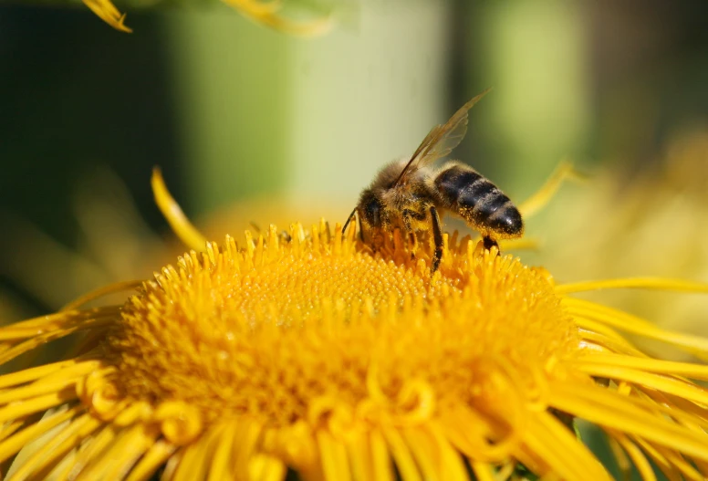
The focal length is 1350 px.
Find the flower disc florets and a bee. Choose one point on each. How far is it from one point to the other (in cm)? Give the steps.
Flower disc florets: pixel (342, 334), depth ≈ 9.2 cm
Bee: pixel (436, 194), depth ≈ 11.7 cm
Gap across the image ≈ 1.3 cm
Depth gap = 11.7 - 9.2 = 2.5 cm
Distance = √(gap across the image² + depth gap²) = √(1.3² + 2.5²) = 2.8 cm
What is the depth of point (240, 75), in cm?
15.5
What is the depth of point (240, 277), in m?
0.10
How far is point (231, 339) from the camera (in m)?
0.09
